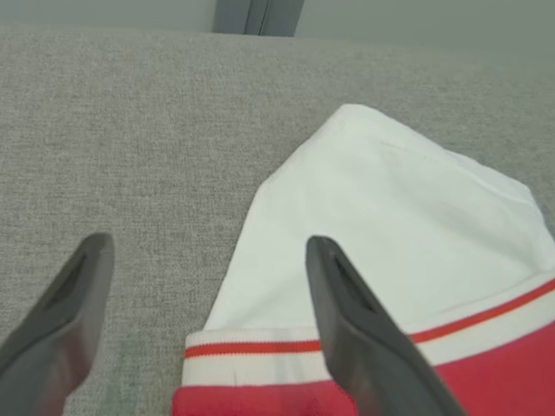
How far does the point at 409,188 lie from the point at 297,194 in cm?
4.8

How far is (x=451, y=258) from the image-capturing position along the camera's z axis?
0.643 feet

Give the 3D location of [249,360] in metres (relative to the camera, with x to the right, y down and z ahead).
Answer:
(-0.009, 0.049, 0.149)

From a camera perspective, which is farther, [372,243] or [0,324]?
[372,243]

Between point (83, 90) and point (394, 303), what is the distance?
166mm

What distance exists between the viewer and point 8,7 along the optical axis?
494 millimetres

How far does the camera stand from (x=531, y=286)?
0.192m

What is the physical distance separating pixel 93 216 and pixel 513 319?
0.521ft

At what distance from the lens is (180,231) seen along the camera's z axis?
0.177 m

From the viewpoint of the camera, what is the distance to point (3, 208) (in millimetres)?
164

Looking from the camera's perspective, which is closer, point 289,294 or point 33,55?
point 289,294

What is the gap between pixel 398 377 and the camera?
7.3 centimetres

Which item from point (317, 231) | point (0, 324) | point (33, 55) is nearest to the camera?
point (0, 324)

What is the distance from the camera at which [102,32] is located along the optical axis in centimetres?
24.7

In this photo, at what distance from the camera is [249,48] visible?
266 millimetres

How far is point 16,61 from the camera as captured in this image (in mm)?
216

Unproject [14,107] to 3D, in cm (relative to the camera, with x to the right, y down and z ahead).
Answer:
(-11.8, -4.6, 19.6)

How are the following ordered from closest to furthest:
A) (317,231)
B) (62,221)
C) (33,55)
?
(62,221) → (317,231) → (33,55)

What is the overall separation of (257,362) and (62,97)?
14.9 centimetres

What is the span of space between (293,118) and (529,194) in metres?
0.108

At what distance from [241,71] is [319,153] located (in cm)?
7.6

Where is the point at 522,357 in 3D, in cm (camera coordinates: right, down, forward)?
(8.3, 5.1, 17.2)
